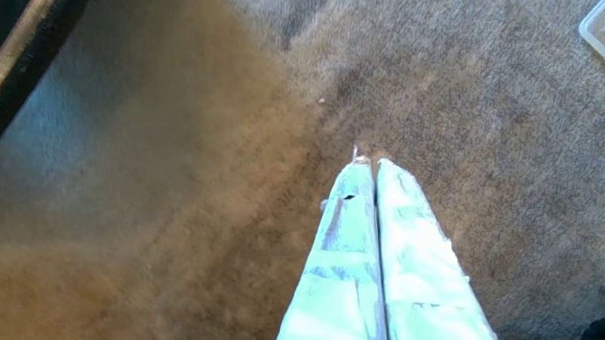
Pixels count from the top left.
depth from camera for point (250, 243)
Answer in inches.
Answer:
22.6 inches, roughly.
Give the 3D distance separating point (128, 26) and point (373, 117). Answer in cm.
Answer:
Estimated: 30.7 centimeters.
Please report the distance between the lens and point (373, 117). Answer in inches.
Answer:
Estimated at 22.7 inches.
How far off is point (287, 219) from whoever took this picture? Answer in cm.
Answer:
About 57.4 centimeters.
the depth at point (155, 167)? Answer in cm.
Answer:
I'd say 58.3 centimeters.
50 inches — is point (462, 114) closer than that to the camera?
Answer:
yes
